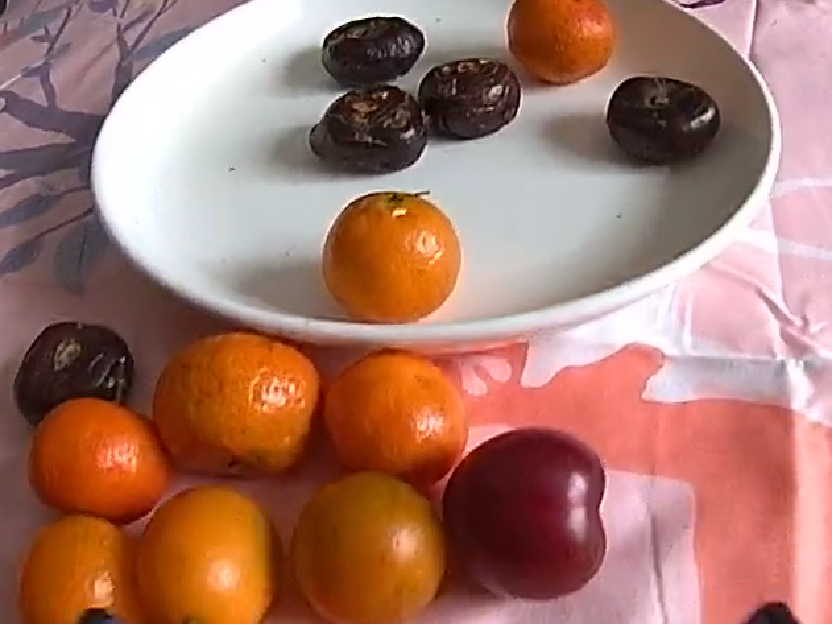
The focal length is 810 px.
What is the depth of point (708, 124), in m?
0.273
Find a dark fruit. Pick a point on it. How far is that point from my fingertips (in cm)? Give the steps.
Where the fingertips would meet: at (448, 618), depth ≈ 12.9 cm
Dark fruit: at (521, 500), depth ≈ 17.6 cm
Forward = object depth - fingertip depth = 17.6 - 12.9 = 4.7 cm
Right of the fingertips ≈ 1.6 cm
Down from the fingertips ≈ -1.3 cm
Distance = √(forward² + right² + down²) = √(4.7² + 1.6² + (-1.3)²) = 5.1 cm
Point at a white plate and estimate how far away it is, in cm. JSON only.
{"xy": [214, 197], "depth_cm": 29.4}
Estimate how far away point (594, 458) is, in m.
0.183
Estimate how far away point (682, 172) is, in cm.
28.3
